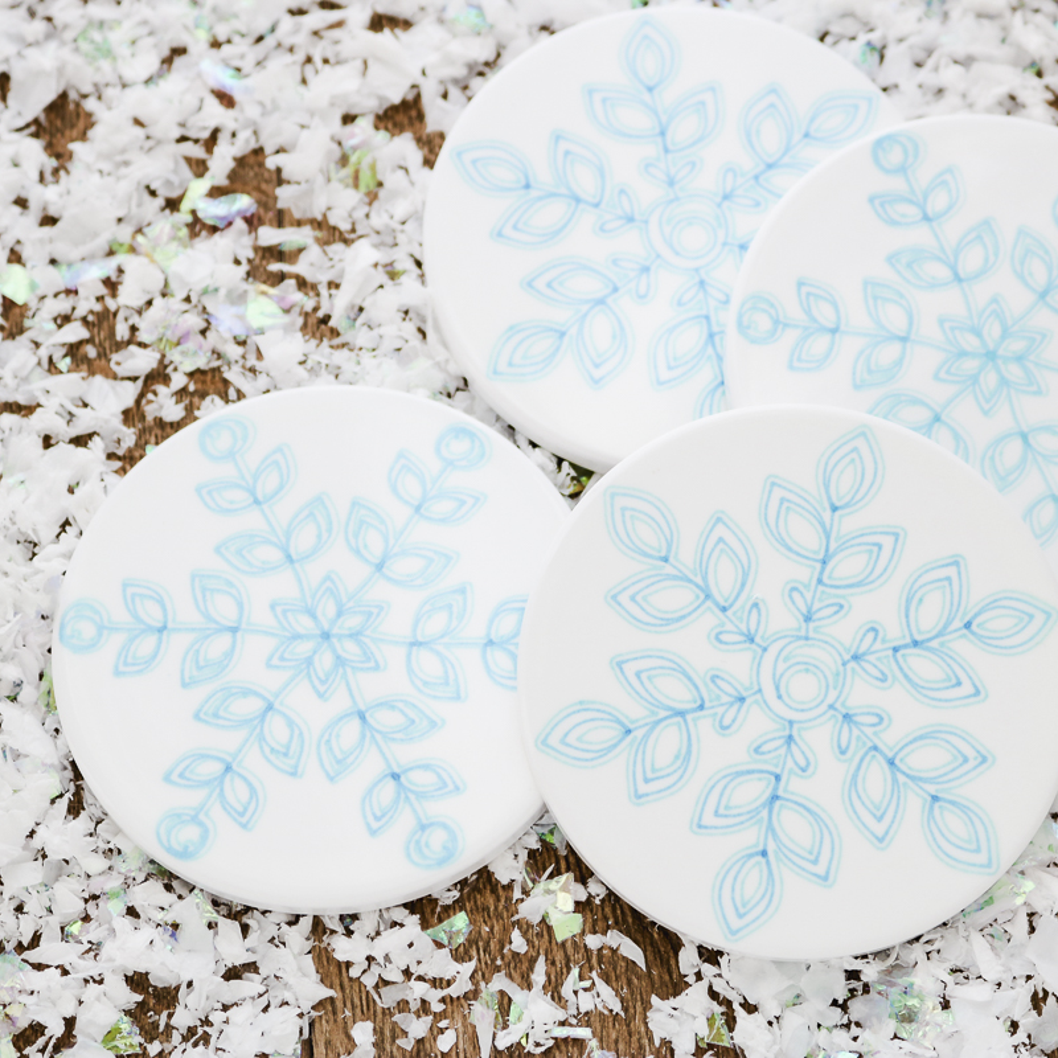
- Report the depth value at the white ceramic coaster at (795, 683). Answer in meters. Answer in JSON.
- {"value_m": 0.31}
- Looking at this photo, what's the depth of the point at (652, 499), in meters? Answer in JSON.
- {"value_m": 0.31}
- How much distance separates the camera from the point at (455, 627), in meters? Answer in JSON.
- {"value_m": 0.32}
- i need the depth for the point at (889, 787)
Answer in meters. Answer in JSON.
- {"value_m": 0.31}
- The point at (159, 390) — depth, in meters? Answer in JSON.
- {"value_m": 0.35}
